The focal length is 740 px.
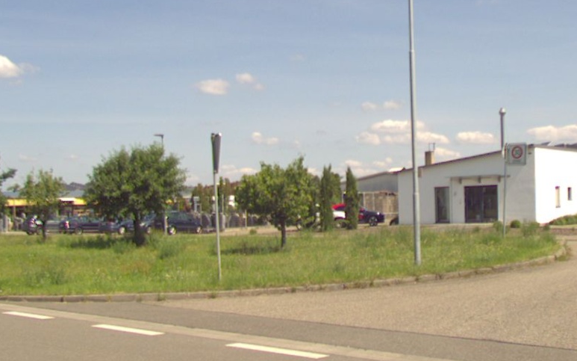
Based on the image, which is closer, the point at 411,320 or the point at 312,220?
the point at 411,320

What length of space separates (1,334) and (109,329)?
1537 mm

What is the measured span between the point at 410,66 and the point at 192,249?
1555 centimetres

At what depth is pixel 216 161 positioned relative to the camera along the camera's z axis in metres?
14.7

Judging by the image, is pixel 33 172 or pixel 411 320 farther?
pixel 33 172

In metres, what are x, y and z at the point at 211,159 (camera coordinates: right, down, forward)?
(-1.51, -0.39, 14.71)

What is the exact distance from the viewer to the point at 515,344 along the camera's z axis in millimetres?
8769

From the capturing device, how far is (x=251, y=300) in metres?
13.7

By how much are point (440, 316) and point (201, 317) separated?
12.4 ft

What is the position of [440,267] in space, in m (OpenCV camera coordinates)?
(3.28, 1.81, 15.93)

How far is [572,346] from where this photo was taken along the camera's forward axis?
838 cm

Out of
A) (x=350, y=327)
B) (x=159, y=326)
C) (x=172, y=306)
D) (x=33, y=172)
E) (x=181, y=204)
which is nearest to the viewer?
(x=350, y=327)

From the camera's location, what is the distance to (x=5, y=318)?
12.7 m

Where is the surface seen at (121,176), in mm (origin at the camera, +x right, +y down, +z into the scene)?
(-6619, -120, 29653)

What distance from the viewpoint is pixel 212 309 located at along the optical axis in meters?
12.9

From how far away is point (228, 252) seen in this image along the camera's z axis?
2648cm

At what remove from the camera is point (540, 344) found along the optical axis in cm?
870

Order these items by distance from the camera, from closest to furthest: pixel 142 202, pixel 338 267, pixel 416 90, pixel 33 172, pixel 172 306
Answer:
pixel 172 306
pixel 416 90
pixel 338 267
pixel 142 202
pixel 33 172

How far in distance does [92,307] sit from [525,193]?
35036mm

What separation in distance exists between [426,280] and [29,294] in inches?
318

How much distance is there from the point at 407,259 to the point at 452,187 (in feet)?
96.4

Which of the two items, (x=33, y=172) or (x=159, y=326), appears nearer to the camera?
(x=159, y=326)

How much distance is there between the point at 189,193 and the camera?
2997 centimetres
